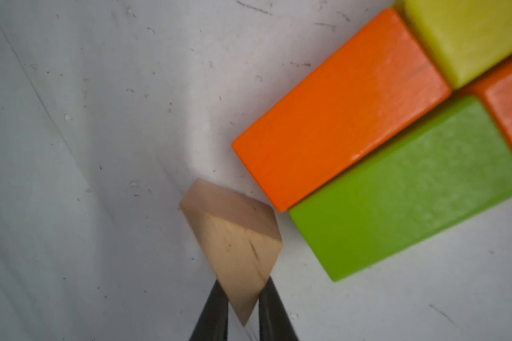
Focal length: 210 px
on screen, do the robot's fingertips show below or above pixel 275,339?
above
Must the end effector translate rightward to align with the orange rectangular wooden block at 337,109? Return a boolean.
true
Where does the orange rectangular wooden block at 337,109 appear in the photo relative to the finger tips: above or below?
above
